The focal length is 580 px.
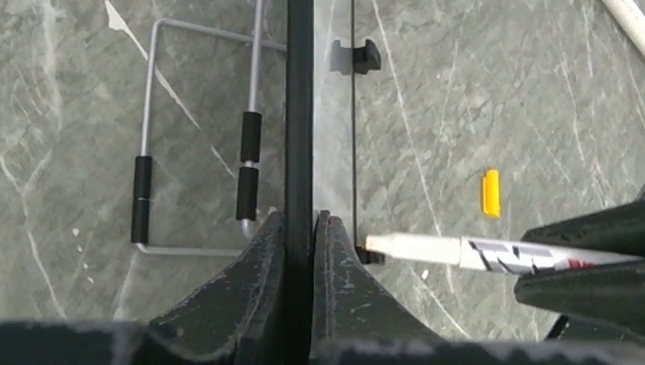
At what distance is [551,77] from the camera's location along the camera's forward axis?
1.909 ft

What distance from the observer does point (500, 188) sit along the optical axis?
1.713 feet

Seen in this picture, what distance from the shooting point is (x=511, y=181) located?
53.0 cm

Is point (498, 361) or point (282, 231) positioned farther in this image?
point (282, 231)

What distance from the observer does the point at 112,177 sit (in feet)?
1.161

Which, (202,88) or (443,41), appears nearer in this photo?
(202,88)

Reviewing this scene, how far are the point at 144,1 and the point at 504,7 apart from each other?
0.355 meters

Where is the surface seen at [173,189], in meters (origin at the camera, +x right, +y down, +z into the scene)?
(-0.096, 0.004, 0.372)

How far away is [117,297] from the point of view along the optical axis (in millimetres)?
347

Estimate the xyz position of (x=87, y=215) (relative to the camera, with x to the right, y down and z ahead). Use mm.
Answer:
(-140, 19, 344)

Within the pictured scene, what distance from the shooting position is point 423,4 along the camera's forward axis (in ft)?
1.656

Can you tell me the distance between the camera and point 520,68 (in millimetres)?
560

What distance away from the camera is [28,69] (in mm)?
337

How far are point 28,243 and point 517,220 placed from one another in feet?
1.317

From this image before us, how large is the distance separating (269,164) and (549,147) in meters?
0.308

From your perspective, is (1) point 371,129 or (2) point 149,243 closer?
(2) point 149,243

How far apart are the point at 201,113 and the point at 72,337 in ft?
1.187

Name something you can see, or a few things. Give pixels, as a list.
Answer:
- wire stand [197, 143]
